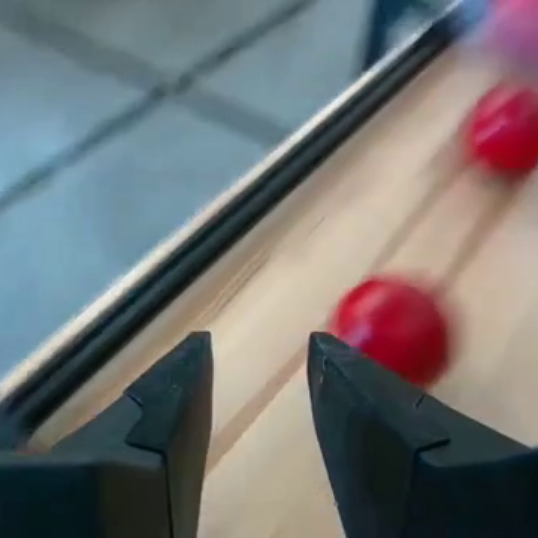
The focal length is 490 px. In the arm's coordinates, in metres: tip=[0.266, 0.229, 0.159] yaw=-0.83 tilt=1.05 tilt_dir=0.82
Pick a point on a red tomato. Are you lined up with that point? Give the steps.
Red tomato: pixel (389, 322)
Spot straight below the gripper: (285, 528)
Gap right in the picture ≈ 0.060 m
Gap up in the picture ≈ 0.082 m
Picture right, in the arm's axes = (cos(yaw), sin(yaw)) = (cos(-0.83), sin(-0.83)) = (0.675, -0.738)
Picture up, in the arm's axes = (-sin(yaw), cos(yaw)) = (0.738, 0.675)
Move = gap right × picture right + gap up × picture up = 0.060 × (0.675, -0.738) + 0.082 × (0.738, 0.675) = (0.101, 0.011) m
New position = tip + move = (0.266, 0.229) + (0.101, 0.011) = (0.367, 0.240) m
Length of the move = √(0.101² + 0.011²) = 0.102 m
Lined up (within 0.02 m)? 0.102 ≥ 0.02, so no
